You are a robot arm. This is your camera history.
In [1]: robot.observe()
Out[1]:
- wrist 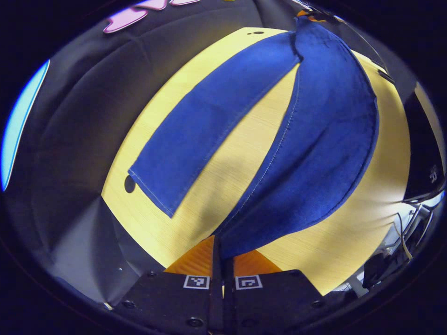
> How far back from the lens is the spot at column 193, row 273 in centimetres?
6.7
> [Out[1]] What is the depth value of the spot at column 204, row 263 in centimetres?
8.1
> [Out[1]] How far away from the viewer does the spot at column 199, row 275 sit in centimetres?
6.6
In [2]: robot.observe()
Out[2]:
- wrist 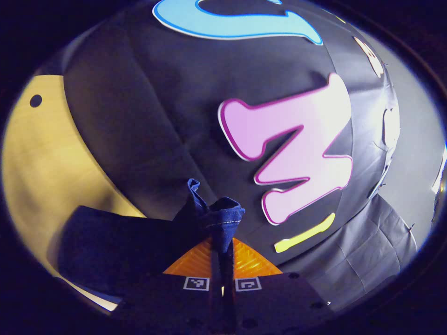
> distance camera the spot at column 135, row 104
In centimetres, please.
17.7
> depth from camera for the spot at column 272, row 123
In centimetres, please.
22.0
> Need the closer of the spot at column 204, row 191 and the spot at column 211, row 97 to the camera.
spot at column 211, row 97
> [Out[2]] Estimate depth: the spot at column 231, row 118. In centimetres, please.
20.6
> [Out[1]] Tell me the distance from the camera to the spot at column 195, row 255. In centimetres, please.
9.3
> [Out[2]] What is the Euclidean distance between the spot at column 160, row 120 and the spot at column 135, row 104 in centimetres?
5.4
